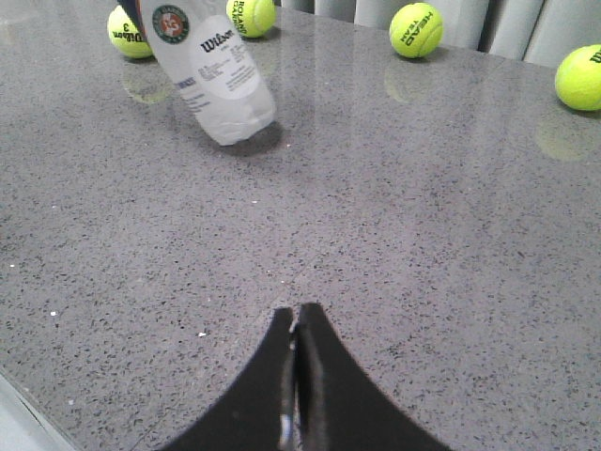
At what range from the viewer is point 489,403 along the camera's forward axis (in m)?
0.259

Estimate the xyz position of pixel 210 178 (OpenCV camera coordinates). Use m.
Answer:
(-0.078, -0.033, 0.416)

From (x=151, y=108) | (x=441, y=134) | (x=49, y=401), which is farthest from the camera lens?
(x=151, y=108)

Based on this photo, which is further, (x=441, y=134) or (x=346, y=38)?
(x=346, y=38)

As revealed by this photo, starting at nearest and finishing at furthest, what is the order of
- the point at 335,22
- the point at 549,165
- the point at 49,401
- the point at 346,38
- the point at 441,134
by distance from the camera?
the point at 49,401
the point at 549,165
the point at 441,134
the point at 346,38
the point at 335,22

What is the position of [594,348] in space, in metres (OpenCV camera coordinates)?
(0.182, 0.082, 0.285)

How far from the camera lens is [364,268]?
13.17 inches

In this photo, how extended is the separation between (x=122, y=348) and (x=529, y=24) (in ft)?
1.959

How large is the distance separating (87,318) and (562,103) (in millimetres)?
519

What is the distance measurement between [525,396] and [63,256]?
31.9 centimetres

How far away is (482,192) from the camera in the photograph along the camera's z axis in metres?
0.401

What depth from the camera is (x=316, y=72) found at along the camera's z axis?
58.3cm

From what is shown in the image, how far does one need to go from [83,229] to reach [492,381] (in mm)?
308

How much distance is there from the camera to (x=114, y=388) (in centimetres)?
26.6

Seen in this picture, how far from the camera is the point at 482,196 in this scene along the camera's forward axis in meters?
0.396

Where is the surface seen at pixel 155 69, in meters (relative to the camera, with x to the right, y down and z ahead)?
(-0.179, -0.182, 0.585)

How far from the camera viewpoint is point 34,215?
37.8cm

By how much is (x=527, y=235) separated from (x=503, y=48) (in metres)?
0.365

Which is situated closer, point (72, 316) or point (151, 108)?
point (72, 316)

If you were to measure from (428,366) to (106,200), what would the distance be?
28.5 cm

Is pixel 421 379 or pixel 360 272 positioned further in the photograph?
pixel 360 272

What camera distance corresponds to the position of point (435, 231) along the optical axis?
36.4 centimetres

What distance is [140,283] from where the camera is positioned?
1.063ft
